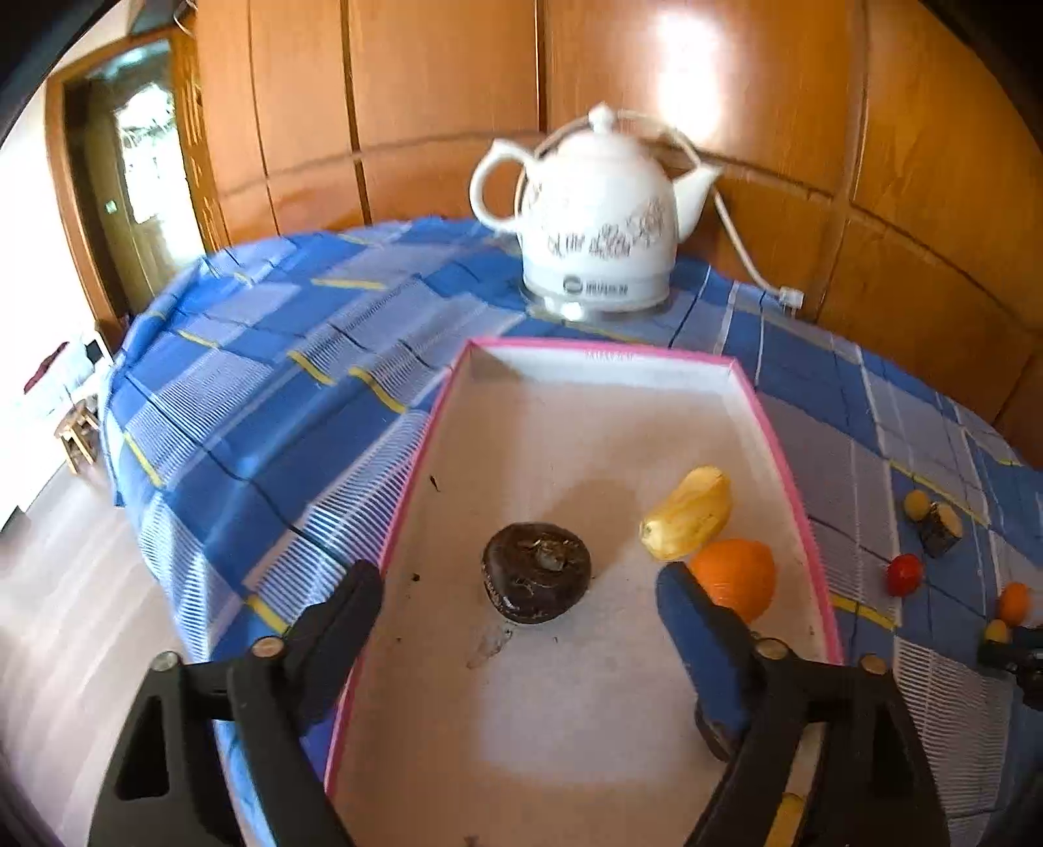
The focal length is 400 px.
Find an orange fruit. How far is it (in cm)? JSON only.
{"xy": [733, 571], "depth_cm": 13.0}
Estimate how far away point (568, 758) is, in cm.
11.6
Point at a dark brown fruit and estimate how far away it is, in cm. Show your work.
Location: (534, 565)
Opposite edges: (483, 575), (591, 571)
Span in the image = sqrt((591 - 483)^2 + (575 - 571)^2) = 108 px
Real span: about 4.3 cm
Depth = focal length * real span / span in the image = 400 * 4.3 / 108 = 15.9 cm
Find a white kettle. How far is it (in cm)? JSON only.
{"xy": [599, 225], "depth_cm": 27.4}
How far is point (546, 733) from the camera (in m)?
0.124
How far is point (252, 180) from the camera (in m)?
0.678
